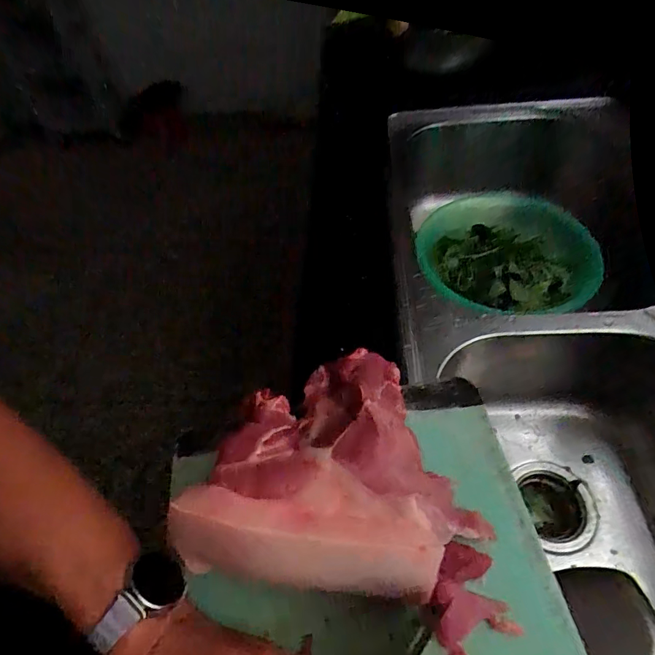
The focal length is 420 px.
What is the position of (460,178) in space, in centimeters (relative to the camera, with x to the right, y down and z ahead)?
(26.5, -29.8, 84.0)

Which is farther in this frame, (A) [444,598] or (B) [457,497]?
(B) [457,497]

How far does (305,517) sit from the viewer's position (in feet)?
0.894

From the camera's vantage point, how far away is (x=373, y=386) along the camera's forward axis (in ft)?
1.113

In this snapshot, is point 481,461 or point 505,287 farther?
point 505,287

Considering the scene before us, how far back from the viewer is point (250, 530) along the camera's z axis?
263mm

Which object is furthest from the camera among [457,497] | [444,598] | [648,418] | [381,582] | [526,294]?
[526,294]

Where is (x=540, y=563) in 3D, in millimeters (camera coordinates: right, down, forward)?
(163, 181, 322)

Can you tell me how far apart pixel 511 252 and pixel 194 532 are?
0.679 m

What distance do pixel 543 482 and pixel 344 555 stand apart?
16.21 inches

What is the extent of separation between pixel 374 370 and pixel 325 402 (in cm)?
4.9

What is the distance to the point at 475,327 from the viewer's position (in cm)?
50.6

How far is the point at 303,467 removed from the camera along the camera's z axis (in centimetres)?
30.8

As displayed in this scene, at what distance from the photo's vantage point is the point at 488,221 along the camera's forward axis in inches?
30.49

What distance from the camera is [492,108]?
0.723m

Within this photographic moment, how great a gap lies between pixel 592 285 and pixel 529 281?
0.092m

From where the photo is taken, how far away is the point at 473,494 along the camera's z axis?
34.9cm

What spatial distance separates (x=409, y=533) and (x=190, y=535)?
146mm

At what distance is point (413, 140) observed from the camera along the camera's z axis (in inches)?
29.61

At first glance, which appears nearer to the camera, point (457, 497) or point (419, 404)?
point (457, 497)

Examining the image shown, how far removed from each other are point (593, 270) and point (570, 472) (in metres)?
0.325

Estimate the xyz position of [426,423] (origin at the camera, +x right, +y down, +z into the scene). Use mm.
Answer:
(92, 89, 391)

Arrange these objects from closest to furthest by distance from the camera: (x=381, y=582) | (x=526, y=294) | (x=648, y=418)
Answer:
(x=381, y=582), (x=648, y=418), (x=526, y=294)
